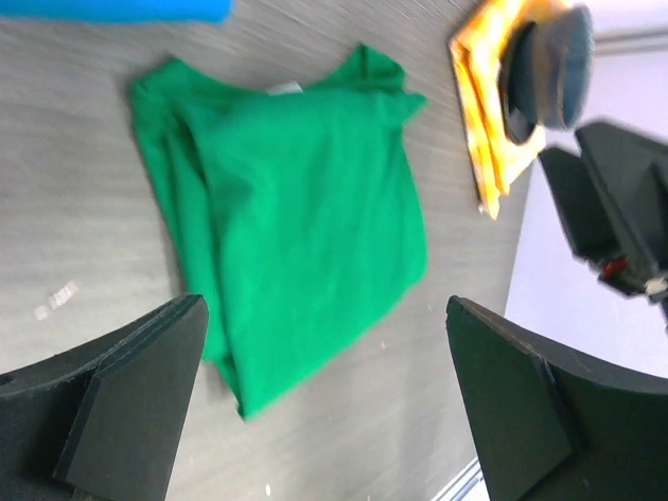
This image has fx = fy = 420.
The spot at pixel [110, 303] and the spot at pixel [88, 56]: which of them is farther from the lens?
spot at pixel [110, 303]
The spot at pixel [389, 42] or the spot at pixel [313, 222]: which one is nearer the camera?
spot at pixel [313, 222]
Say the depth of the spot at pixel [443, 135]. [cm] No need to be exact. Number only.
44
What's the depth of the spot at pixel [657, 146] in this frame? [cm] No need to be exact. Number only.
19
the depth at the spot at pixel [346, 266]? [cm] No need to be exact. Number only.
30
